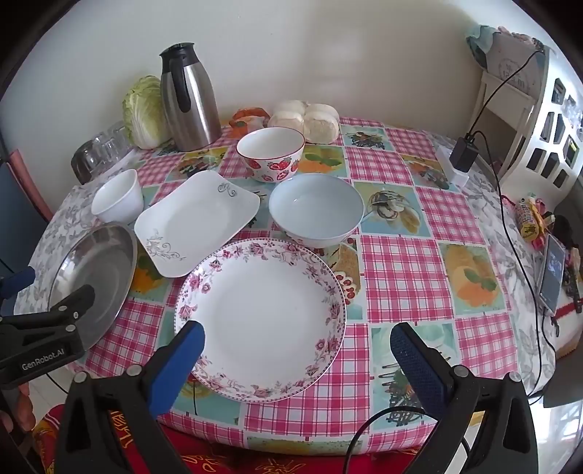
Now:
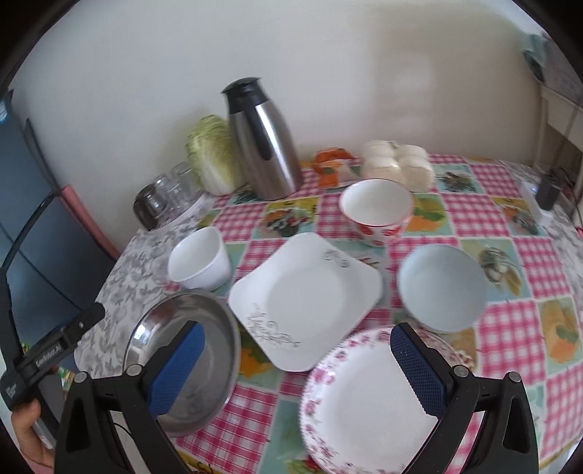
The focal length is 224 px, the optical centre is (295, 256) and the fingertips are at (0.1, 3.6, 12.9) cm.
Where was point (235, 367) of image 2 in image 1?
[129, 278]
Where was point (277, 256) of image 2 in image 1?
[179, 190]
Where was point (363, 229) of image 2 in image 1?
[251, 164]
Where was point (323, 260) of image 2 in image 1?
[217, 192]
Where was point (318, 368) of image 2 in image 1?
[194, 274]
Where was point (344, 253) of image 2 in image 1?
[234, 185]
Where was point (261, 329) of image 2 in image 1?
[156, 248]
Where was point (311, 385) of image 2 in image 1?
[187, 289]
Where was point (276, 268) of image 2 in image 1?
[177, 200]
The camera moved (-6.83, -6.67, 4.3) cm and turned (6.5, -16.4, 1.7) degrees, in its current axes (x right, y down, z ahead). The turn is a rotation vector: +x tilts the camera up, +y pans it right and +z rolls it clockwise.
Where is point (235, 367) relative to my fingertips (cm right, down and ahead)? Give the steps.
In image 1: (129, 278)
Lens distortion: too large to triangulate
Estimated depth ≈ 23.1 cm
Right of the camera ≈ -7.0 cm
Down from the camera ≈ 12.8 cm
Offset = (right, down, depth) - fingertips = (-7.0, 12.8, 23.1) - (0.1, 3.6, 12.9) = (-7.1, 9.2, 10.2) cm
Is that point where the fingertips would close? no
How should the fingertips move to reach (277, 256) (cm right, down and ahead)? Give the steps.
In image 1: (179, 190)
Lens distortion: too large to triangulate
Estimated depth ≈ 34.1 cm
Right of the camera = (x - centre x) × depth / focal length = (277 - 295) × 34.1 / 224 = -2.7 cm
Down from the camera = (y - centre y) × depth / focal length = (256 - 256) × 34.1 / 224 = 0.0 cm
Offset = (right, down, depth) - fingertips = (-2.7, 0.0, 34.1) - (0.1, 3.6, 12.9) = (-2.8, -3.6, 21.2) cm
Is that point where the fingertips would close? no
